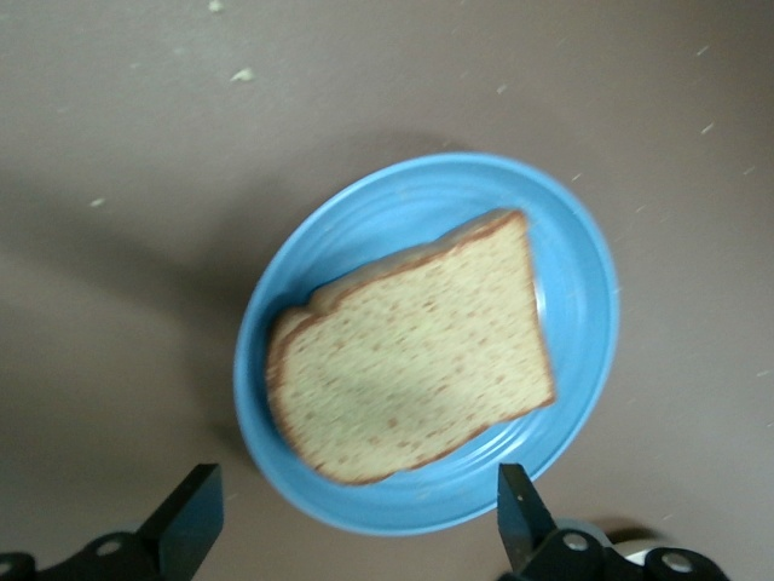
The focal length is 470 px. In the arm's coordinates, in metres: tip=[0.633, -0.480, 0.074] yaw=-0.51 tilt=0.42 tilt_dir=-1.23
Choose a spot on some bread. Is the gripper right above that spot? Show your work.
Bread: pixel (411, 351)
Spot straight below the gripper: (329, 391)
Gap right in the image ≈ 0.041 m
Gap up in the image ≈ 0.013 m
Image right, in the arm's axes = (cos(yaw), sin(yaw)) = (cos(-0.51), sin(-0.51)) = (0.873, -0.488)
Image up, in the arm's axes = (-sin(yaw), cos(yaw)) = (0.488, 0.873)
Move = gap right · image right + gap up · image up = 0.041 · (0.873, -0.488) + 0.013 · (0.488, 0.873) = (0.042, -0.009) m
Goal = tip + move = (0.633, -0.480) + (0.042, -0.009) = (0.675, -0.489) m
Length of the move = √(0.042² + (-0.009)²) = 0.043 m
Lined up (within 0.02 m)? 0.043 ≥ 0.02, so no
